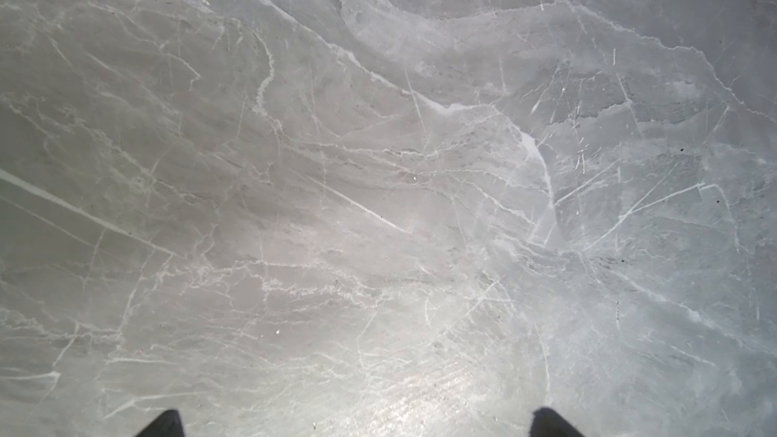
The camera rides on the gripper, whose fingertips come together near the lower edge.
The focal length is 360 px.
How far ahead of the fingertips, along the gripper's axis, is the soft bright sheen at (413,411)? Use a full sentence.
In the pointing direction, the distance still to close between the jaws and the soft bright sheen at (413,411) is 3.2 inches.
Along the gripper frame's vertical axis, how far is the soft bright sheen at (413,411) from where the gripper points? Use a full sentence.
The gripper's vertical error to the soft bright sheen at (413,411), expressed in its own frame, is 3.9 inches down.
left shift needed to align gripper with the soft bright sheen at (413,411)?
No
